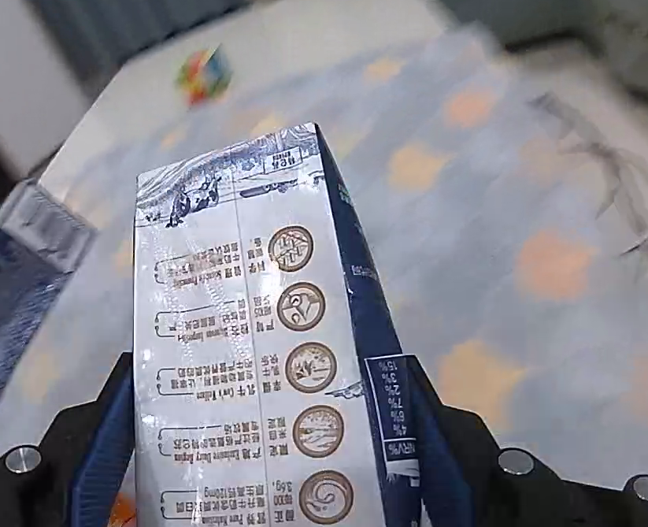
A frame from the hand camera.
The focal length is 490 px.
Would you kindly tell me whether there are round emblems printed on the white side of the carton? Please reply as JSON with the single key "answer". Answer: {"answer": "yes"}
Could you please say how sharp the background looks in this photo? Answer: The background looks soft and blurry.
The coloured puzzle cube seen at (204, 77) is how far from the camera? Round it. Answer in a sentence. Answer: In camera coordinates, the coloured puzzle cube seen at (204, 77) has a depth of 25 inches.
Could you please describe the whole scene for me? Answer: A black and blue gripper is holding a tall white and dark blue carton, whose printed text appears upside down. Behind it is a blurry surface in pale grey-blue with orange and yellow patches, with a small multicoloured object near the far side. Part of another blue and silvery-grey item shows at the left edge.
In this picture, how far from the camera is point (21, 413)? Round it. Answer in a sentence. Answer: The distance between the camera and point (21, 413) comes out to 13 inches.
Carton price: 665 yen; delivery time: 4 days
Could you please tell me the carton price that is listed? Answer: 665 yen
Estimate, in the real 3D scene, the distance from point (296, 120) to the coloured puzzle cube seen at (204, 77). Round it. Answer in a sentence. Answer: The coloured puzzle cube seen at (204, 77) lies at a distance from point (296, 120) of about 9 inches.
